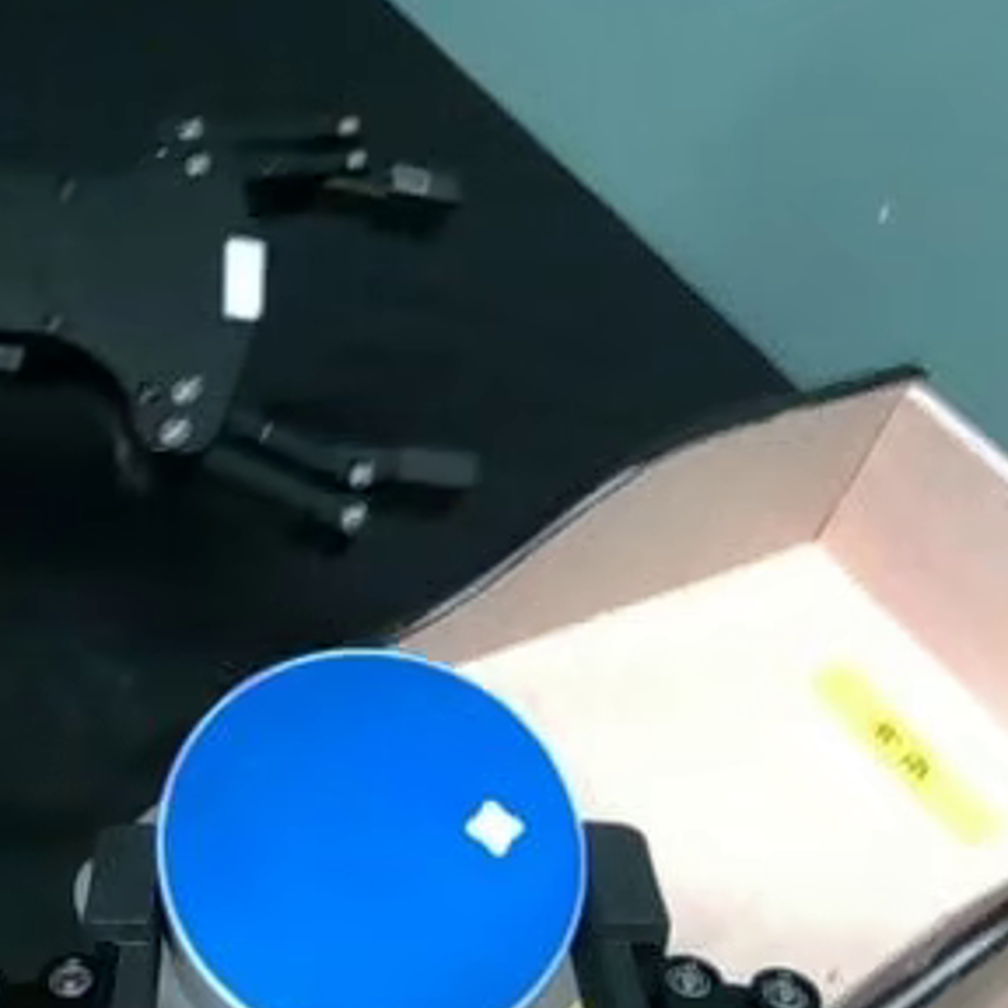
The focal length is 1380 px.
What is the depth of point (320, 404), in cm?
50.4
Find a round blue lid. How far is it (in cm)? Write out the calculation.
Position in the image: (372, 855)
Edge pixels: (159, 854), (582, 854)
Size in the image = 582 - 159 = 423 px
Real size: about 4.7 cm
Depth = focal length * real size / size in the image = 1380 * 4.7 / 423 = 15.3 cm
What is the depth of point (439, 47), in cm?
74.7
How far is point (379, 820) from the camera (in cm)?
15.4
